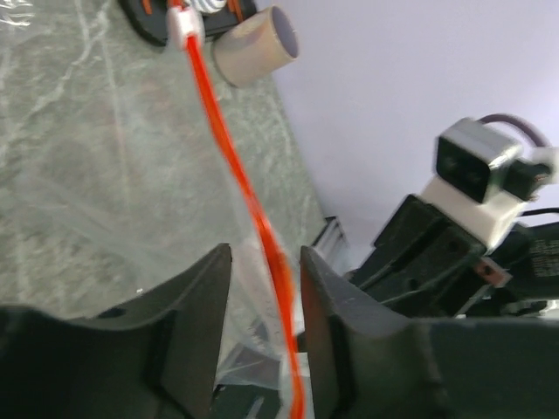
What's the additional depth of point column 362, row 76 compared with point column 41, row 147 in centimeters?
38.1

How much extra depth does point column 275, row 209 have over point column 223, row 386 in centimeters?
19.0

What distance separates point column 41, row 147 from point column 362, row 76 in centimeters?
58.2

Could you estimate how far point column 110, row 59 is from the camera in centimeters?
38.4

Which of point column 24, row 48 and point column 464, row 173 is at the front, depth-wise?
point column 464, row 173

